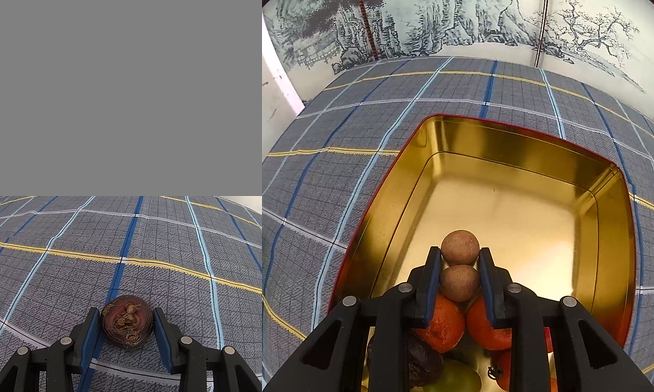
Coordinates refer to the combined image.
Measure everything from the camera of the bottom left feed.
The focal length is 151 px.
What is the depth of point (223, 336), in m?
0.110
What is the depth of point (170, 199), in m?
0.286
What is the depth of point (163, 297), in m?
0.139
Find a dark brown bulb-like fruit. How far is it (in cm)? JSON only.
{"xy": [127, 329], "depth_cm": 9.7}
